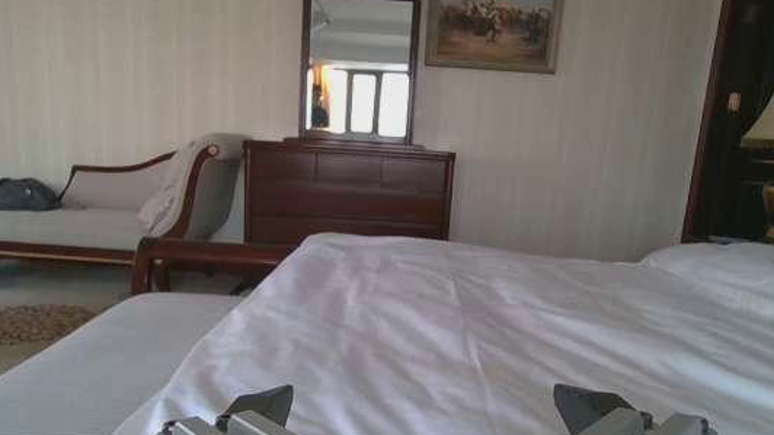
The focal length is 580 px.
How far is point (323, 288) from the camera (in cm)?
118.8
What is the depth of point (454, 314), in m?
1.013
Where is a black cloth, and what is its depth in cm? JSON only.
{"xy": [8, 195], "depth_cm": 332.0}
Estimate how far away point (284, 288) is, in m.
1.178
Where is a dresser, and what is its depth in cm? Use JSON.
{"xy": [309, 188], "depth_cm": 316.7}
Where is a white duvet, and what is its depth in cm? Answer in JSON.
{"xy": [406, 341], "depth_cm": 90.4}
